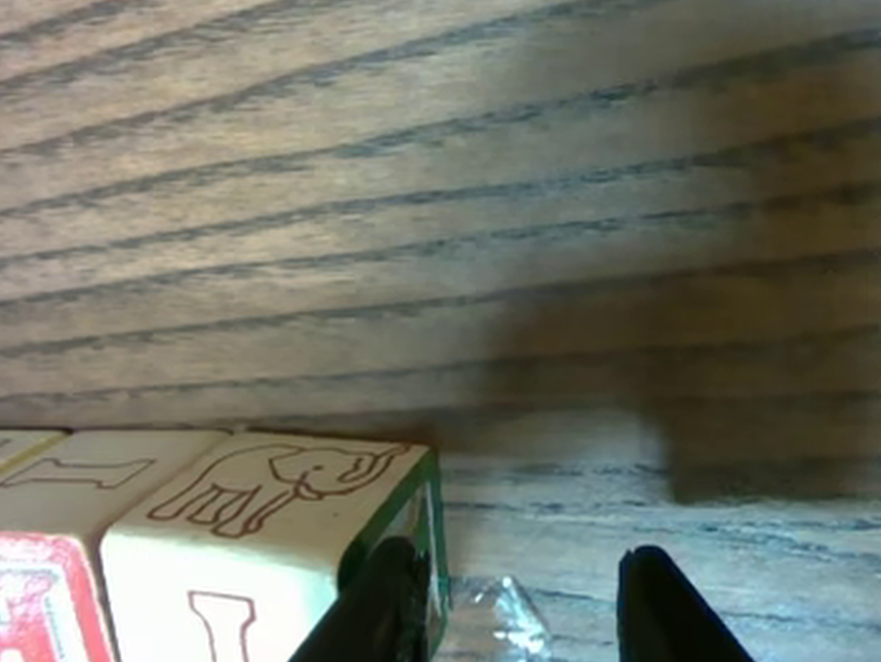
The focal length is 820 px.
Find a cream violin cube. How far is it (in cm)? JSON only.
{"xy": [227, 557], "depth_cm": 9.0}
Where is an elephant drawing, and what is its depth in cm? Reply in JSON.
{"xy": [265, 476], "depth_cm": 10.7}
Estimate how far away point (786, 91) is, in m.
0.092
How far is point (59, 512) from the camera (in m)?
0.100
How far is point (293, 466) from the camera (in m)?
0.109
